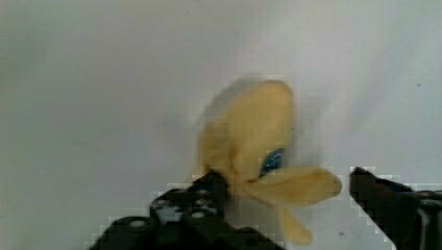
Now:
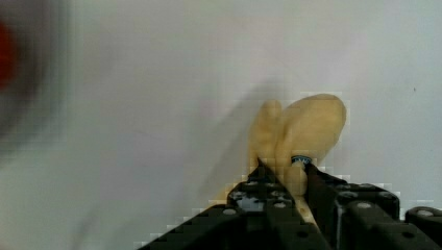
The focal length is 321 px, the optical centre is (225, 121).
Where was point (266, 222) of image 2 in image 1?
on the gripper
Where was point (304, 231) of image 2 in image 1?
on the gripper
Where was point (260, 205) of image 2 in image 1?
on the gripper
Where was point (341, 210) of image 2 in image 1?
on the gripper
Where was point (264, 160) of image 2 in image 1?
moved
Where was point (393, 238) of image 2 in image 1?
on the gripper
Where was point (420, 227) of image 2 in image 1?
on the gripper
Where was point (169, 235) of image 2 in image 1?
on the gripper
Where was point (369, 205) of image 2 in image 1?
on the gripper
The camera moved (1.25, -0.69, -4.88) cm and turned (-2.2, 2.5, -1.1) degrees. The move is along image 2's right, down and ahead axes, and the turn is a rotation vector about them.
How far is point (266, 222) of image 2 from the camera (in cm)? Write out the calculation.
Match in image 1: it moves with the camera, so can't triangulate
Depth by eye ~ 10.1 cm
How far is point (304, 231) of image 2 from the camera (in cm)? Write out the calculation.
Match in image 1: it moves with the camera, so can't triangulate
Depth by eye ~ 8.8 cm
